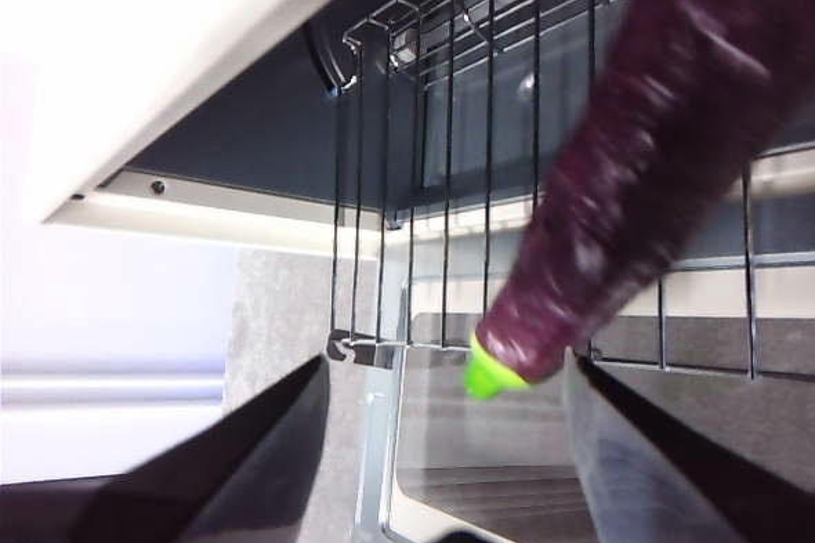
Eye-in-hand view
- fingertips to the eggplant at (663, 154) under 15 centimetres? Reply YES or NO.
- YES.
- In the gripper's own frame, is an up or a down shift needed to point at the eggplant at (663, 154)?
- Up.
